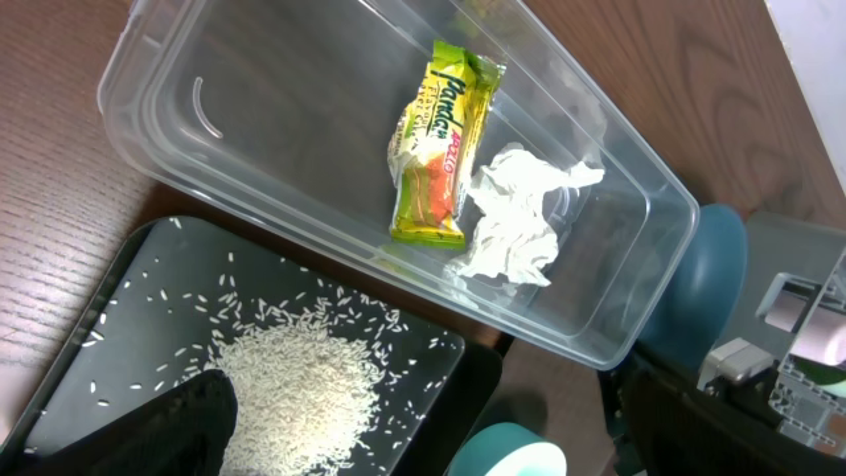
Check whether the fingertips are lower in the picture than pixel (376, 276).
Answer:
yes
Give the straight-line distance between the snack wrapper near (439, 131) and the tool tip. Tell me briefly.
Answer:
approx 180 mm
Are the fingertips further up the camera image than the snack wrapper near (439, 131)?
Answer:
no
